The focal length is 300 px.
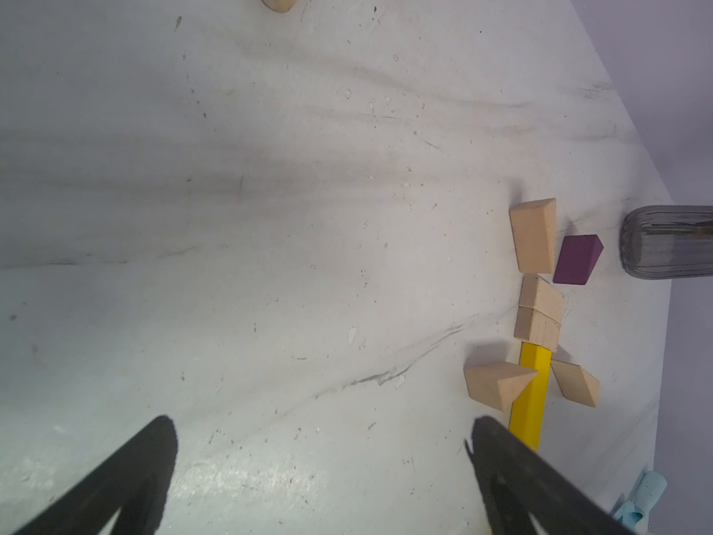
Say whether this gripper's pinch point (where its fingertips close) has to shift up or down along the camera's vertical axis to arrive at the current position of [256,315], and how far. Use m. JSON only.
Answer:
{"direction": "up", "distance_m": 0.025}

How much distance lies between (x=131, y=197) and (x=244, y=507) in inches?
6.08

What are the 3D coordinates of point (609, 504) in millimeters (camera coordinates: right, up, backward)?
(366, -324, -480)

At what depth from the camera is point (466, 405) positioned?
26.7cm

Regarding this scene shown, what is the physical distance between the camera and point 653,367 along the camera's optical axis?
612 mm

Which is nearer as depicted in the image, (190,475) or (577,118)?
(190,475)

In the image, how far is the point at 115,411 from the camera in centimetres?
11.9

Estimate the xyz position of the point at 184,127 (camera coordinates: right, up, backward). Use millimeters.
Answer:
(-81, 61, -133)

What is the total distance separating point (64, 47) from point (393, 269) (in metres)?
0.195

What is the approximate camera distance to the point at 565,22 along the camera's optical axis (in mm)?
370

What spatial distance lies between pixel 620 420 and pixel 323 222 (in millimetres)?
589

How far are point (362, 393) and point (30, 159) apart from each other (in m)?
0.197

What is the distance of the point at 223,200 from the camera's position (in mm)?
144

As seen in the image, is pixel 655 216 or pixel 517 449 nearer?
pixel 517 449

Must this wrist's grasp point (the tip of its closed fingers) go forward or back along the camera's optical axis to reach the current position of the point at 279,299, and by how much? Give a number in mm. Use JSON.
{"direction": "forward", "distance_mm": 67}

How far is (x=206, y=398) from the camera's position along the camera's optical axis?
141mm

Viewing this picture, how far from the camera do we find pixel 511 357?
0.311 metres

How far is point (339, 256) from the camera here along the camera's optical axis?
7.33 inches

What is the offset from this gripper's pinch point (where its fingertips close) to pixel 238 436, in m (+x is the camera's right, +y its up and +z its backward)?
(-0.052, -0.032, -0.055)

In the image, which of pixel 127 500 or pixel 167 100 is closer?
pixel 127 500

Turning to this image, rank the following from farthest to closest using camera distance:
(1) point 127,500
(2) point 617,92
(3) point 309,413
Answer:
(2) point 617,92, (3) point 309,413, (1) point 127,500

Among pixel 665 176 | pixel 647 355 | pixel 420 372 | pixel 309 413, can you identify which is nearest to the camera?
pixel 309 413

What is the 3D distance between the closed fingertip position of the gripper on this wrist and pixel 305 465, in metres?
0.101

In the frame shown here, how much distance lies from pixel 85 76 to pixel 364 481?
25.2cm

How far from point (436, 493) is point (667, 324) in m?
0.722

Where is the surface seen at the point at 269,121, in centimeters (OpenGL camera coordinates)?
(-4.8, 7.4, -15.8)

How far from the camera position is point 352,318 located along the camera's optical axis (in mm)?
193
